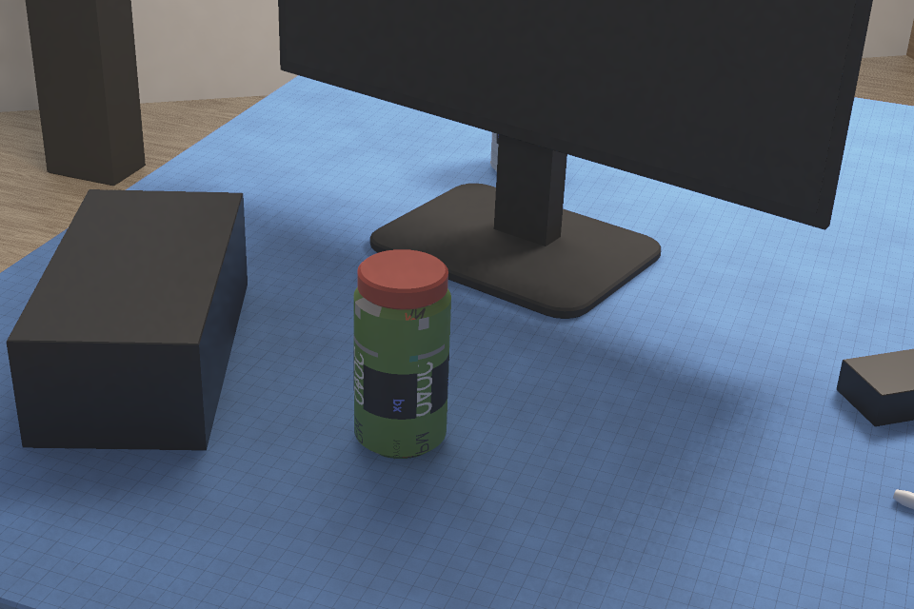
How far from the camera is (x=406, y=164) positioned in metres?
1.32

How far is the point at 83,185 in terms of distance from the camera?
3008 mm

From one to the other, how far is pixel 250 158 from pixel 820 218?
1.959 feet

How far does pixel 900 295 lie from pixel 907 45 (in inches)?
126.52

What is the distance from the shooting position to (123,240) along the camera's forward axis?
96.4cm

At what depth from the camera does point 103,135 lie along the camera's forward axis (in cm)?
294.9

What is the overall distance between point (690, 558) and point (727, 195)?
0.32 metres

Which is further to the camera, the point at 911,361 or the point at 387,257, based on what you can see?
the point at 911,361

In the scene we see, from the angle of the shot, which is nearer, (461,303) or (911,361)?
(911,361)

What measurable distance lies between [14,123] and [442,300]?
108.74 inches

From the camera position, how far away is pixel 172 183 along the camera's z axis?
1.26 meters

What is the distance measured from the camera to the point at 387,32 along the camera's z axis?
3.757ft

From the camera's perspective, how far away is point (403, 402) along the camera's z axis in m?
0.85

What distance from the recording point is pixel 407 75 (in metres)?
1.15

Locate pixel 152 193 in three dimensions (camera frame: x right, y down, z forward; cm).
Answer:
(-24.1, -8.8, 103.8)

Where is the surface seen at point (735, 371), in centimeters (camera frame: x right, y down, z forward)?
(21.1, 5.1, 99.3)

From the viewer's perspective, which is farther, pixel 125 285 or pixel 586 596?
pixel 125 285
